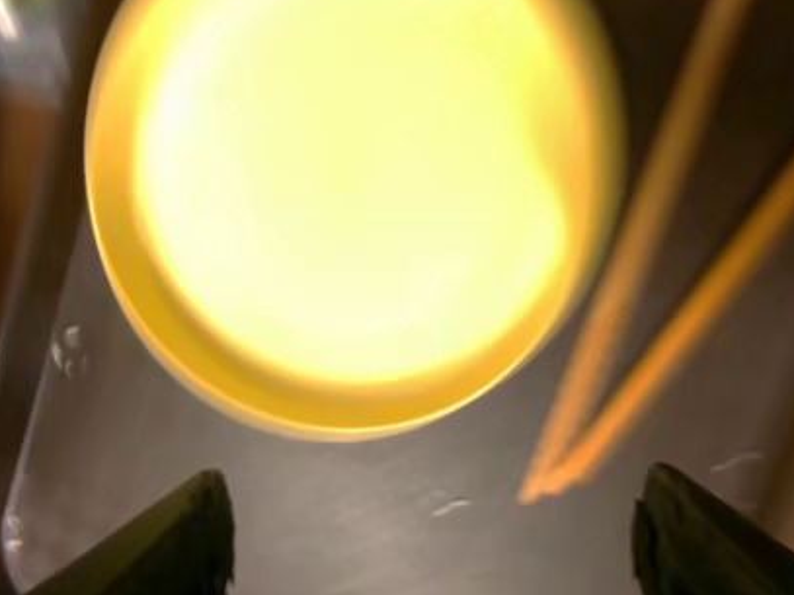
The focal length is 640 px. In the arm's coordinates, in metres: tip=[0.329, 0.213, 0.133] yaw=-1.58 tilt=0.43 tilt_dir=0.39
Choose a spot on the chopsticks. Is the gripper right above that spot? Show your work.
Chopsticks: at (660, 198)
Spot straight below the gripper: (488, 379)
Gap right in the image: about 0.056 m
Gap up in the image: about 0.062 m
Image right, in the arm's axes = (cos(yaw), sin(yaw)) = (cos(-1.58), sin(-1.58)) = (-0.009, -1.000)
Image up, in the arm's axes = (-sin(yaw), cos(yaw)) = (1.000, -0.009)
Move = gap right * image right + gap up * image up = 0.056 * (-0.009, -1.000) + 0.062 * (1.000, -0.009) = (0.061, -0.057) m
Goal = tip + move = (0.329, 0.213) + (0.061, -0.057) = (0.390, 0.156) m
Length of the move = sqrt(0.061^2 + (-0.057)^2) = 0.083 m
Lined up (within 0.02 m)? 0.083 >= 0.02, so no
